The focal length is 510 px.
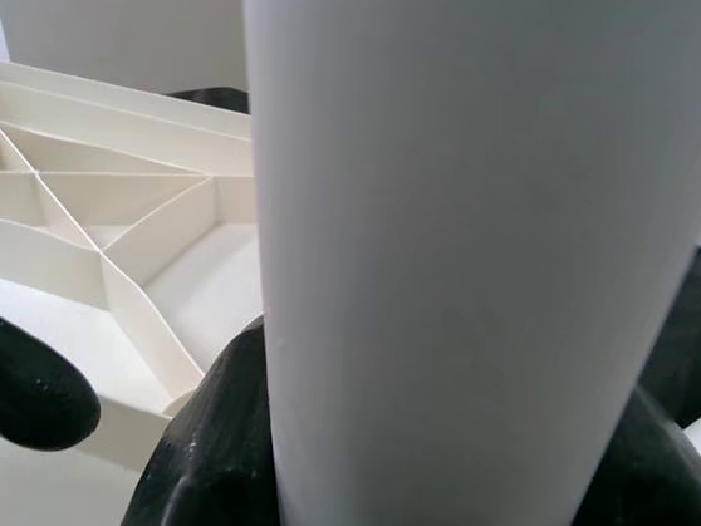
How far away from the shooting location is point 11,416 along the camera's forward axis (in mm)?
119

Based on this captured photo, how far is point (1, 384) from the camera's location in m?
0.12

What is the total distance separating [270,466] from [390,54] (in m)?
0.04

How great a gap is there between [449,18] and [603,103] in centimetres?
1.5

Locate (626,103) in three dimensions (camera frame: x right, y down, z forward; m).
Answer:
(0.023, -0.013, 0.043)

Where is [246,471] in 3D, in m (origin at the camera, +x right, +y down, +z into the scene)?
(-0.011, 0.023, 0.055)

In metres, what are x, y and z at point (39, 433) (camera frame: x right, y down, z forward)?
(-0.074, 0.041, 0.121)

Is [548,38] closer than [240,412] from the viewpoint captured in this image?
Yes

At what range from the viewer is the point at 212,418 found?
6.0cm

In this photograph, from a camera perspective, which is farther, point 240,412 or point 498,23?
point 240,412

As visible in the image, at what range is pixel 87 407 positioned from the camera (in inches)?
5.07

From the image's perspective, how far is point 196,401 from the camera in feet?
0.21

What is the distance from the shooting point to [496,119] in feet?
0.14

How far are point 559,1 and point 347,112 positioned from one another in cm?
1.9

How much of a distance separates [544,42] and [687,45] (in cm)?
1.2

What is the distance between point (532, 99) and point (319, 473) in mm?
42

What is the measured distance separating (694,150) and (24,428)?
0.457 feet

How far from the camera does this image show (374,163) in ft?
0.15

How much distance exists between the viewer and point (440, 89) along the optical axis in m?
0.04

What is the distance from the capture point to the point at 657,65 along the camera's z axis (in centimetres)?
4.2
